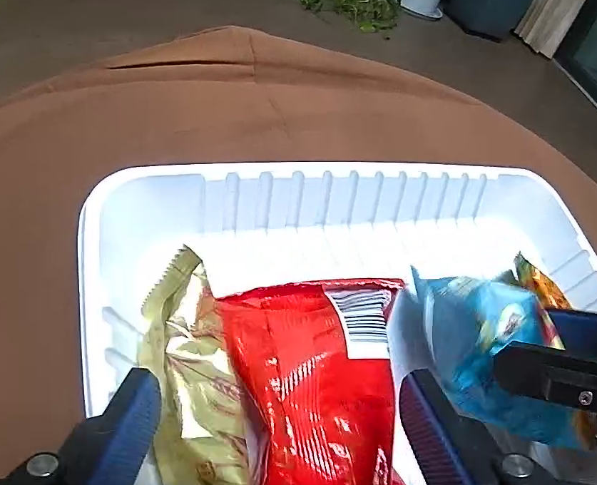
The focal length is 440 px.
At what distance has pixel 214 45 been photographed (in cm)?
33.9

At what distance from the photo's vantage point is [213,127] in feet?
0.956

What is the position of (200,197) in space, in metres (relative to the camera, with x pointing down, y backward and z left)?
(-0.022, -0.213, 0.048)

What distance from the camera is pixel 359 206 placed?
251 millimetres

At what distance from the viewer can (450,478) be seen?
0.077 metres

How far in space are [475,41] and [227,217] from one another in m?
2.515

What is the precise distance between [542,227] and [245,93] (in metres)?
0.241

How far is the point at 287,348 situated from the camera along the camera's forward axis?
0.516 feet

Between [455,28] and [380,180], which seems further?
[455,28]

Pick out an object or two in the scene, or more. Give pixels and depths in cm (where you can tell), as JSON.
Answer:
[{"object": "gold pack", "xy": [197, 399]}, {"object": "white tray", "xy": [329, 196], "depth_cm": 24.0}, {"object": "red bag", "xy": [329, 435], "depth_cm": 14.2}]

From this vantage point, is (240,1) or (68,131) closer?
(68,131)

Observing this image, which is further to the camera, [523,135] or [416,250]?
[523,135]

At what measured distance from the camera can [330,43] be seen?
1.578 meters

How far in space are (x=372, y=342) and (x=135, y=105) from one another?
0.233 meters

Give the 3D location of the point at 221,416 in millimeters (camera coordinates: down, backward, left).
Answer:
(60, -144, 27)

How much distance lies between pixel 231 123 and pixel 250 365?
195 mm

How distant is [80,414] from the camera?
6.39 inches

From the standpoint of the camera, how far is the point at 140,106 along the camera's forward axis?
11.36 inches
